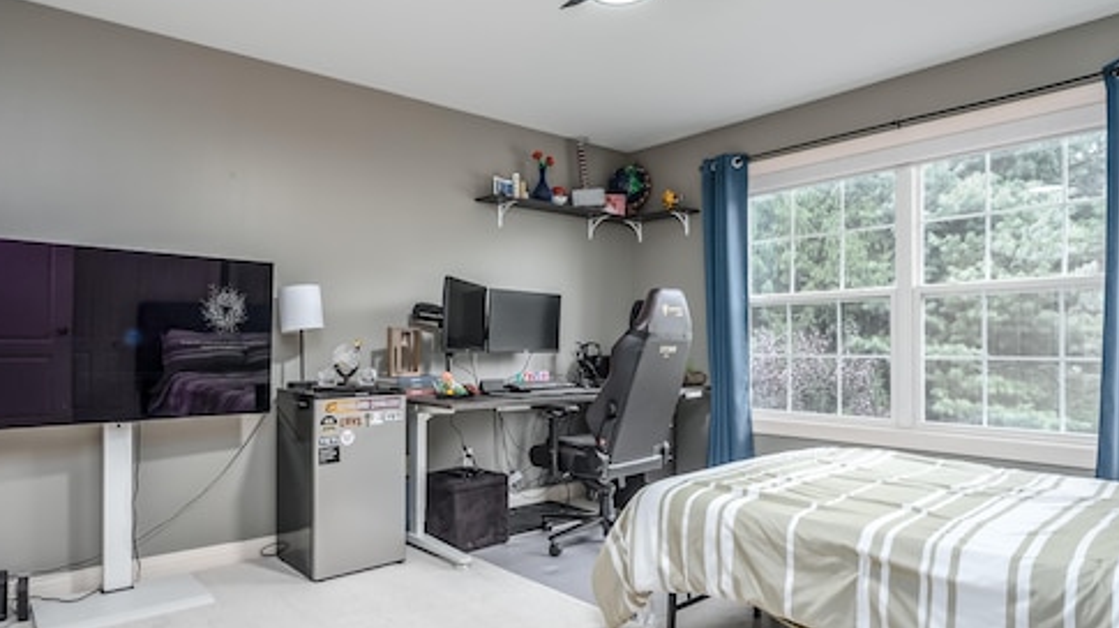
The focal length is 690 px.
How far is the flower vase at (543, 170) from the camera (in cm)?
445.1
